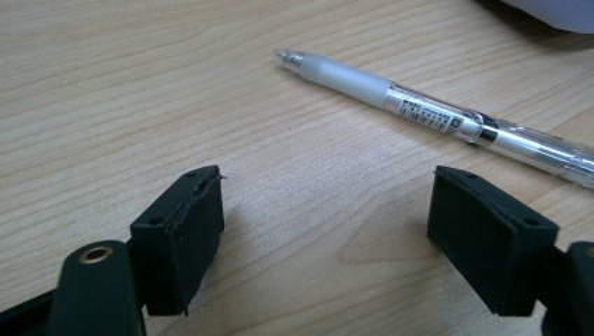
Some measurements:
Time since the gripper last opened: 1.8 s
Is the pen @ (x=434, y=116) more in the foreground than point (x=23, y=76)? Yes
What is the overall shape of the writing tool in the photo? Long, thin and cylindrical
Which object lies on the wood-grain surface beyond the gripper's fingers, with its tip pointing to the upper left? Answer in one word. Pen
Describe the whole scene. A clear pen with a whitish grip lies on a light wood-grain surface. Two black gripper fingers reach in from the lower left and lower right, with an open gap between them. Part of a greyish object shows in the top right corner.
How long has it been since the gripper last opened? 1.8 s
Who's farther from the camera here, point (x=499, y=48) or point (x=334, y=199)? Use a full sentence. Checking point (x=499, y=48) against point (x=334, y=199), the farther from the camera turns out to be point (x=499, y=48).
I'm wondering how far the pen @ (x=434, y=116) is from point (x=23, y=76). No need to be exact. Use a full sentence. The vector from point (x=23, y=76) to the pen @ (x=434, y=116) has a length of 18 cm.
How much farther away does point (x=123, y=165) sit than point (x=105, y=311)? No need to be exact. Use a full sentence. The extra depth of point (x=123, y=165) over point (x=105, y=311) is 7 cm.
